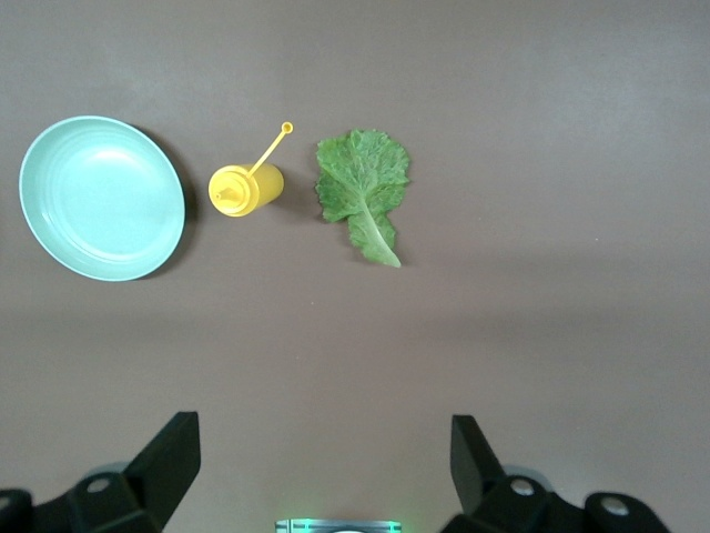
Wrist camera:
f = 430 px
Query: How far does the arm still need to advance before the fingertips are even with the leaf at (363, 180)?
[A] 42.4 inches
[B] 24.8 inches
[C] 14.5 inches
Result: C
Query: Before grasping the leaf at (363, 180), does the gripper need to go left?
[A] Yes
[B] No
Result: B
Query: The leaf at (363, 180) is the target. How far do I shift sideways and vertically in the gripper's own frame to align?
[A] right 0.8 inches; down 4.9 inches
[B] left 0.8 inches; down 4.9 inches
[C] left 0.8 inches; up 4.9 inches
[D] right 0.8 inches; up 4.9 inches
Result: D
